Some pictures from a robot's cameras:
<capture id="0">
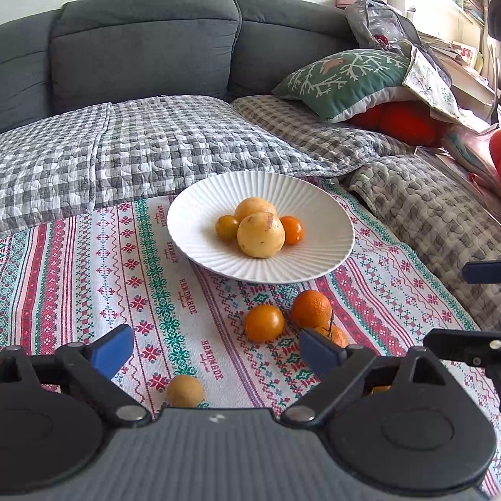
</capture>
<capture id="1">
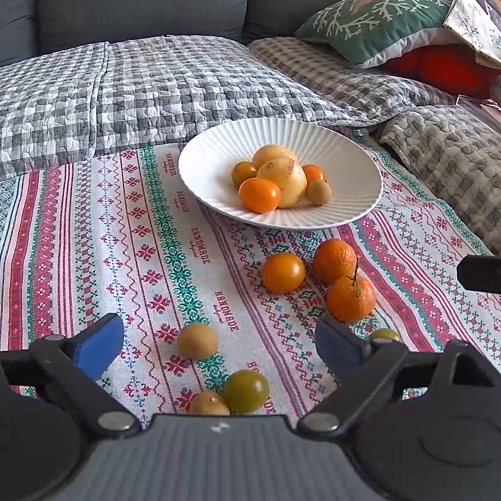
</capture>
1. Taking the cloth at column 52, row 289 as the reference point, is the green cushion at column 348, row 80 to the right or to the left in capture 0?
right
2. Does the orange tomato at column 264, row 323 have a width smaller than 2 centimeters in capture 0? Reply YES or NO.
NO
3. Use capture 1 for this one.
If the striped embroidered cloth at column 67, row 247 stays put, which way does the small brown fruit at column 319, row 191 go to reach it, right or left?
left
